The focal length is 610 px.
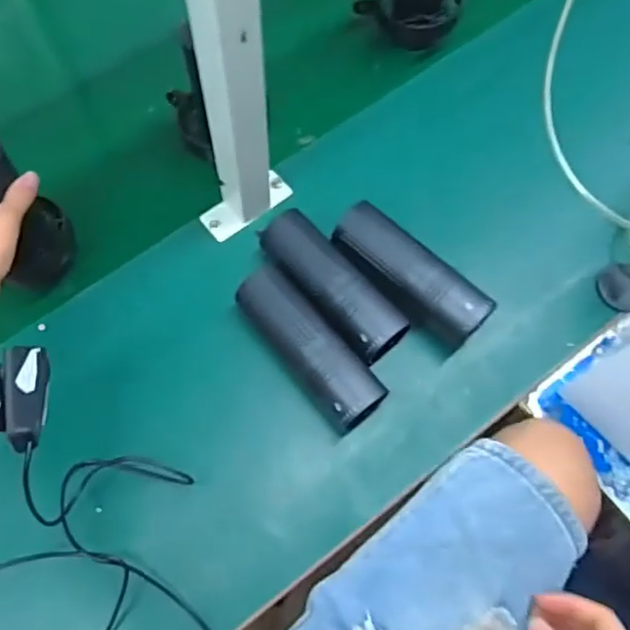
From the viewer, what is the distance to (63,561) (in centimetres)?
47.9

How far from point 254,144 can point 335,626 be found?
0.40m

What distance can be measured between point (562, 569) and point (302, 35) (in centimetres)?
64.9

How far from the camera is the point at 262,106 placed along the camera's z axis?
506 mm

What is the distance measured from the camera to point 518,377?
595mm

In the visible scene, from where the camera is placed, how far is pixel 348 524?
1.748ft

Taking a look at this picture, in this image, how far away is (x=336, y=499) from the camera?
0.54 meters

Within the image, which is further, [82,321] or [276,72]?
[276,72]

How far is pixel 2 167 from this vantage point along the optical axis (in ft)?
1.64

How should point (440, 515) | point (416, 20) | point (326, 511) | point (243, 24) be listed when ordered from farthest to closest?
point (416, 20) > point (326, 511) > point (440, 515) > point (243, 24)

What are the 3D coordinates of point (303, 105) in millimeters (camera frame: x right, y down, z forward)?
(-20, -254, 725)

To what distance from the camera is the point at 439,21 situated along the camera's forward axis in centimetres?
71.5

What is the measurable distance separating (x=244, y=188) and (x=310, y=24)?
1.016 ft

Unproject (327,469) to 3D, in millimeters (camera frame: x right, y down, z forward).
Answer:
(6, 139, 556)

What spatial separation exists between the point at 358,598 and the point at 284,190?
40.8 centimetres

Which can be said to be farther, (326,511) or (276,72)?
(276,72)

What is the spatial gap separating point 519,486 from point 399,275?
0.21 m

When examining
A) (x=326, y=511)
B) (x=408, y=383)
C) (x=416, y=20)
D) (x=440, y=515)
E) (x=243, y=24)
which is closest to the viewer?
(x=243, y=24)

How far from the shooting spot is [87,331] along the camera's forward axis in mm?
584

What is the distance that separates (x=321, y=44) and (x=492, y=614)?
2.130 feet

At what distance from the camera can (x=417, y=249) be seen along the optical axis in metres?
0.59

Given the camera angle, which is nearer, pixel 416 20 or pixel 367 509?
pixel 367 509

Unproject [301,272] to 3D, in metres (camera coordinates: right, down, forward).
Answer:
(-0.018, -0.043, 0.582)
